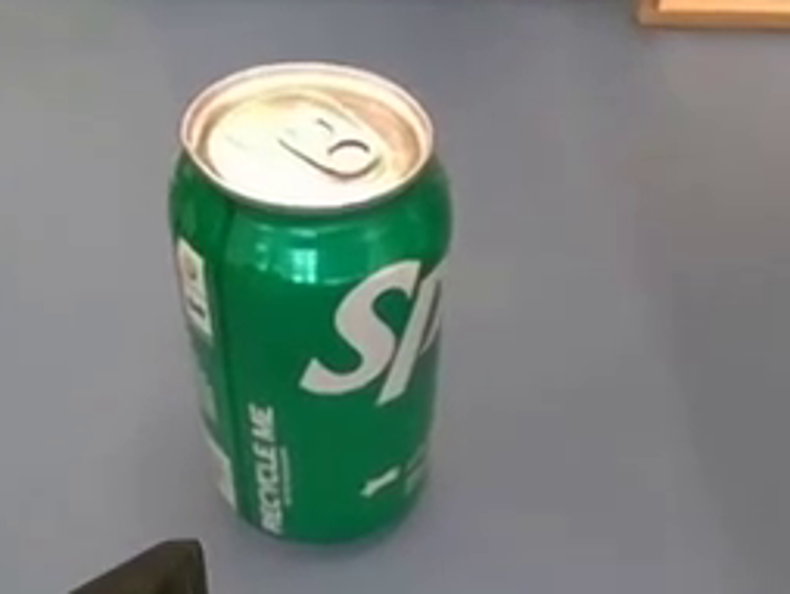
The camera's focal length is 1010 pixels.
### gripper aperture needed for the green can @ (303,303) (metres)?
0.060 m wide.

